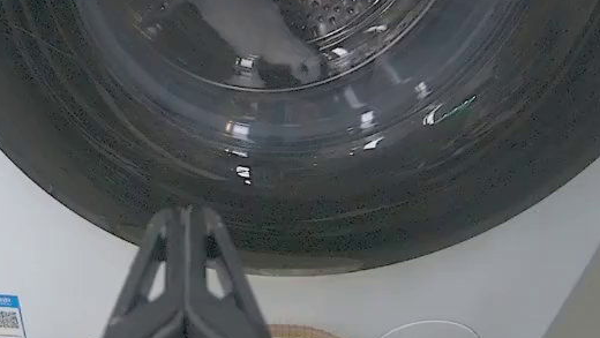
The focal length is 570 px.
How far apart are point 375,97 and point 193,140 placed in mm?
145

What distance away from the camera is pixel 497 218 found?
441 mm

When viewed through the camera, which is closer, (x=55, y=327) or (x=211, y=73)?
(x=211, y=73)

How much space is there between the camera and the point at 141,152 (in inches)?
16.24

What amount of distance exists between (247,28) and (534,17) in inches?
7.67

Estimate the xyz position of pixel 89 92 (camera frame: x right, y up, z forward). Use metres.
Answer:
(-0.153, 0.056, 0.392)

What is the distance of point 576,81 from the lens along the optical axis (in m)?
0.392

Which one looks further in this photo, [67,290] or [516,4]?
[67,290]

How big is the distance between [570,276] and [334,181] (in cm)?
26.7

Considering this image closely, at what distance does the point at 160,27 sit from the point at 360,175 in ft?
0.613

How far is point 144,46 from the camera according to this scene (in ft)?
1.378

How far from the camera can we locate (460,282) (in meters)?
0.550

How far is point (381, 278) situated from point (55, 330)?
32.9cm

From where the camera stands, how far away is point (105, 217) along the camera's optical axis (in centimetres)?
42.4

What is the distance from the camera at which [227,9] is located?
1.418 feet

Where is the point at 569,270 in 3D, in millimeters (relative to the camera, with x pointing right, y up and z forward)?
(238, -93, 552)

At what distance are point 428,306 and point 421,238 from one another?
14.5 centimetres

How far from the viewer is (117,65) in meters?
0.408

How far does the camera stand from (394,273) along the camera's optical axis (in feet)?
1.760

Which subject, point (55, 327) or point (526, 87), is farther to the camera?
point (55, 327)

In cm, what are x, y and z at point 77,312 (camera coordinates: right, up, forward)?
(-22.1, -14.4, 52.9)
